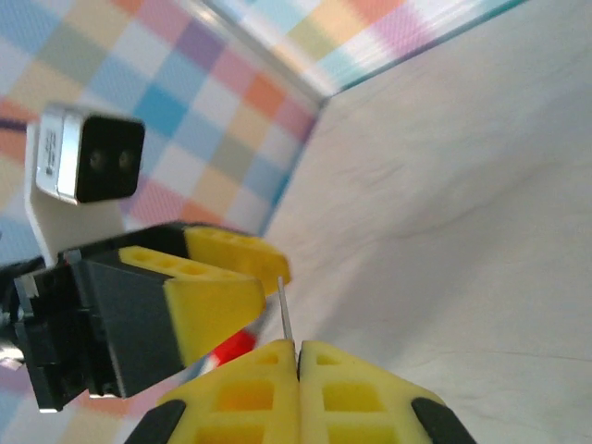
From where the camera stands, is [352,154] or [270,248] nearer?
[270,248]

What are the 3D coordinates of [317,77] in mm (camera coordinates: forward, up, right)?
(844, 340, 61)

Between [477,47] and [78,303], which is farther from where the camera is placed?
[477,47]

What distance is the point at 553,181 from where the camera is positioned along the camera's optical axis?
325 mm

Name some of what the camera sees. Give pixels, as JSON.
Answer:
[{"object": "key", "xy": [285, 314]}]

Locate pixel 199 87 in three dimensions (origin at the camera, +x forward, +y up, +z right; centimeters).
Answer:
(77.0, 28.9, -19.6)

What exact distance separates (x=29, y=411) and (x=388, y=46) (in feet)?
2.934

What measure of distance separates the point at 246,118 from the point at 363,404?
80.8cm

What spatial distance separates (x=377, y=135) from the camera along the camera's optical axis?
0.597m

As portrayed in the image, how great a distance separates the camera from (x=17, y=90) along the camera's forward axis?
61.1 centimetres

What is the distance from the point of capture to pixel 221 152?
0.794 meters

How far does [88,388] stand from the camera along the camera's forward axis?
0.156m

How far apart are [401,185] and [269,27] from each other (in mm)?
498

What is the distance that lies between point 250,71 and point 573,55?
0.621m

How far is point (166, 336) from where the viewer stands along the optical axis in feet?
0.440

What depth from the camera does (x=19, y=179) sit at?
611 millimetres

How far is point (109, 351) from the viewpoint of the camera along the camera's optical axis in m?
0.143

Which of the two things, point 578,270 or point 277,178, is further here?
point 277,178
